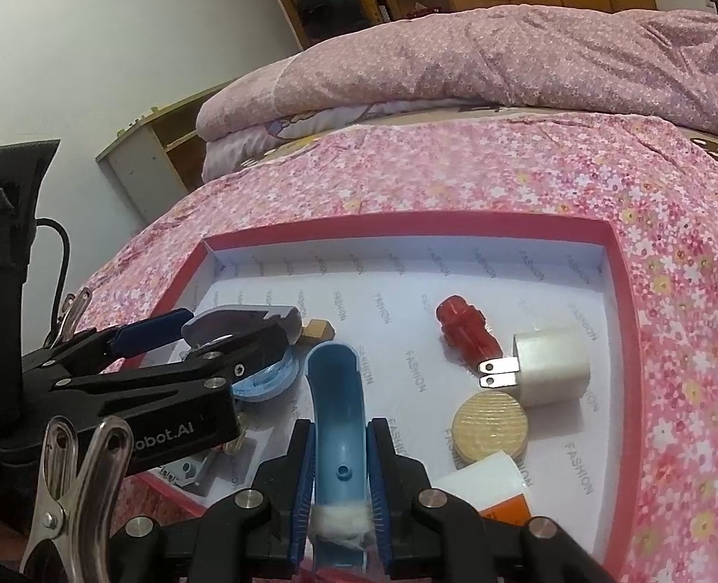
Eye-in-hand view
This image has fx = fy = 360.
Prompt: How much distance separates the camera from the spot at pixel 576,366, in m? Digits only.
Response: 0.116

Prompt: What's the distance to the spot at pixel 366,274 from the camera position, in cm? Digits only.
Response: 22.1

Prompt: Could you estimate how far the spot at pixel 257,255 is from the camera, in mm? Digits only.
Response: 262

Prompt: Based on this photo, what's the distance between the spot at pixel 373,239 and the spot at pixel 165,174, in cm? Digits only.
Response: 142.4

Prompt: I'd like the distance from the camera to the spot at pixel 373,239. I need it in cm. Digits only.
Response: 21.7

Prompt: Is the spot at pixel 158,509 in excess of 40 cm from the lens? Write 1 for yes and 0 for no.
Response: 0

